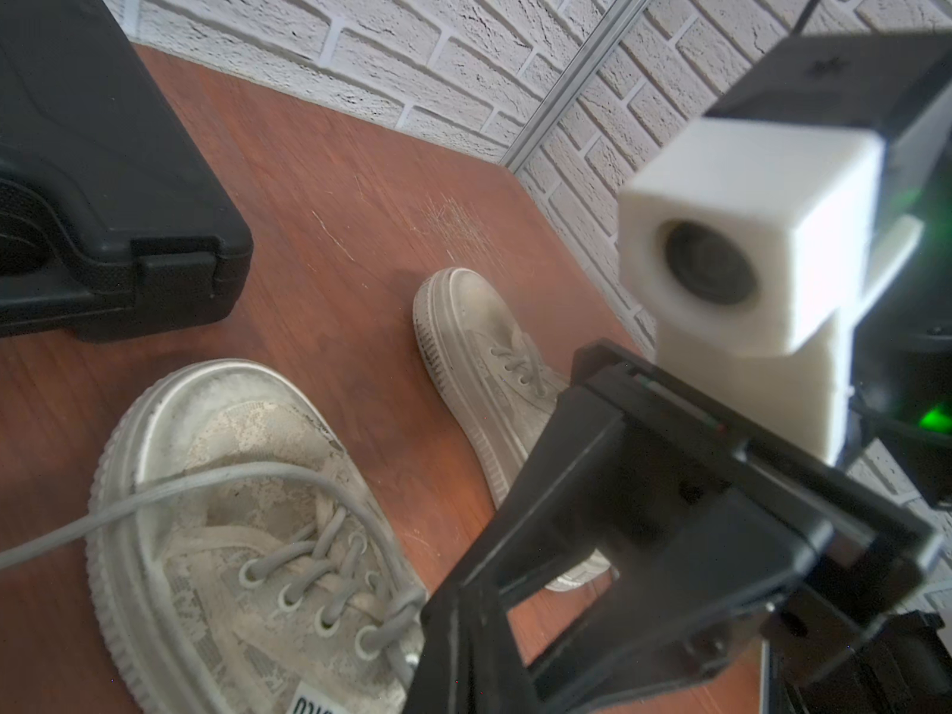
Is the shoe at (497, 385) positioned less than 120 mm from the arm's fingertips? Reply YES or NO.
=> NO
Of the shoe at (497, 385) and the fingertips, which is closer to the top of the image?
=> the shoe at (497, 385)
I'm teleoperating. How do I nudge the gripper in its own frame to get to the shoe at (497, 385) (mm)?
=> right: 19, down: 50 and forward: 186
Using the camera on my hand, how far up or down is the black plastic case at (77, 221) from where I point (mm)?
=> up: 67
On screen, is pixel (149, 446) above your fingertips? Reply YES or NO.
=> YES
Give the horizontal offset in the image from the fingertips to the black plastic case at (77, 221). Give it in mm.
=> left: 148
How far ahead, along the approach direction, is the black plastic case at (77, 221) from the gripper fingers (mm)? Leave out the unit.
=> 95
